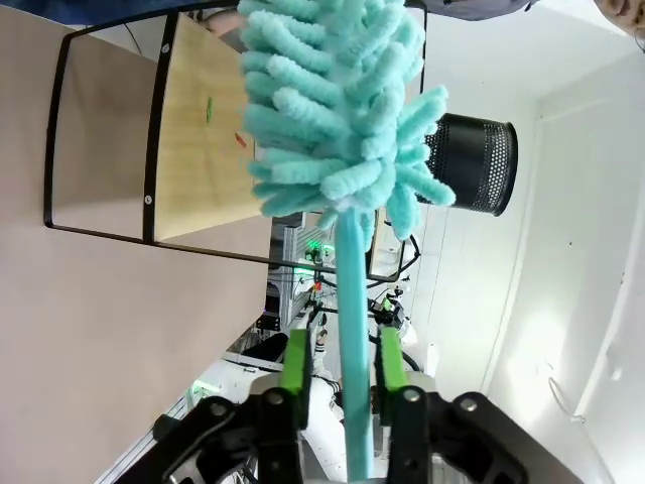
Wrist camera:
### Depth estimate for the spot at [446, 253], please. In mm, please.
3683 mm

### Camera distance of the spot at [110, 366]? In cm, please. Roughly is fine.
45 cm

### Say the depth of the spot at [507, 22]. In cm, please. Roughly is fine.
194 cm

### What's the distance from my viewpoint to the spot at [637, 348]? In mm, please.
1499 mm

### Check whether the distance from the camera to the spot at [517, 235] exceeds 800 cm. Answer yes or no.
no

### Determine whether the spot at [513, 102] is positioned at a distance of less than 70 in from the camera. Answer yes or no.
no

